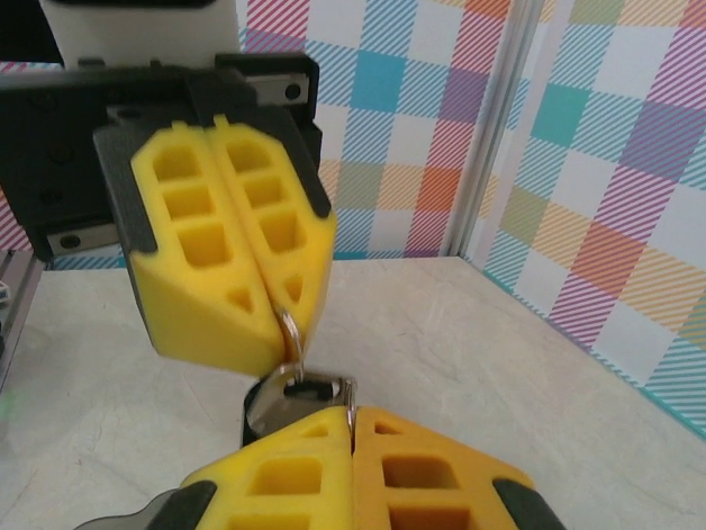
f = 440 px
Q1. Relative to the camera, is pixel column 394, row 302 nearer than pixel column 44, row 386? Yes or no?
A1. No.

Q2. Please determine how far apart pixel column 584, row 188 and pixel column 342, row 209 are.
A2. 0.396 m.

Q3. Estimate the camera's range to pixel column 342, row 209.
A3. 0.804 m.

